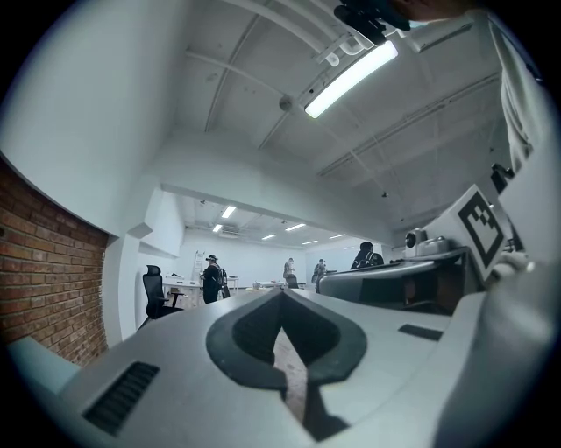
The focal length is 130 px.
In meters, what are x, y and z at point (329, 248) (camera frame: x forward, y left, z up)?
(6.012, -2.363, -1.197)

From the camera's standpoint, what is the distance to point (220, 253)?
5618 millimetres

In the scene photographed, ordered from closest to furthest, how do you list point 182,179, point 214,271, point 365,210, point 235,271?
1. point 182,179
2. point 214,271
3. point 365,210
4. point 235,271

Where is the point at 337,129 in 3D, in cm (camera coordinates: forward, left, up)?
(189.8, -99.7, 164.7)

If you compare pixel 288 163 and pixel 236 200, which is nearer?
pixel 236 200

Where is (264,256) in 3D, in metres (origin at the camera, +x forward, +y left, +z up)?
(6.428, 0.748, -1.641)

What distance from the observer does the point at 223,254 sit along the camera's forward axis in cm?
568.1

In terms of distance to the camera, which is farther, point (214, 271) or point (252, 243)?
point (252, 243)

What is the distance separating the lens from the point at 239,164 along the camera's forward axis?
6.149ft

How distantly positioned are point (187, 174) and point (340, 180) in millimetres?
3416

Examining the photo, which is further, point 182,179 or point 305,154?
point 305,154

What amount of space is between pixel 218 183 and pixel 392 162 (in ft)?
11.954

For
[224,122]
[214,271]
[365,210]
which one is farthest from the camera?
[365,210]

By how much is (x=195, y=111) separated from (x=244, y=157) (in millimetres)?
1008

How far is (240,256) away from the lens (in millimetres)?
5981

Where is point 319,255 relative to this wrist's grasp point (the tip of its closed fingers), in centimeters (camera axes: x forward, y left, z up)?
(598.7, -191.2, -148.9)

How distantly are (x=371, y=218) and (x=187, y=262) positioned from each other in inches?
316.60

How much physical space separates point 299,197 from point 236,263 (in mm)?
4745

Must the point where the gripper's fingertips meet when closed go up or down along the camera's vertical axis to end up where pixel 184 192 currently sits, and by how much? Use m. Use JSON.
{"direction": "up", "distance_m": 0.459}

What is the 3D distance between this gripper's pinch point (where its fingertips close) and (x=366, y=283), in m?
0.063

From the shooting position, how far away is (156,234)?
1866 millimetres

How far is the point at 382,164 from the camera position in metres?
2.519

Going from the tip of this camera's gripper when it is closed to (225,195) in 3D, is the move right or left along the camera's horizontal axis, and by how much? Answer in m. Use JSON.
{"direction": "left", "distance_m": 0.717}

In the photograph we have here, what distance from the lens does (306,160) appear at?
8.739 feet

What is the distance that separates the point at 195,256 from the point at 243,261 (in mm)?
2318

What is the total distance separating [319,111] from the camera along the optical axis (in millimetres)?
1222

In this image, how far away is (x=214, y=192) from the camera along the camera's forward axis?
1578 mm
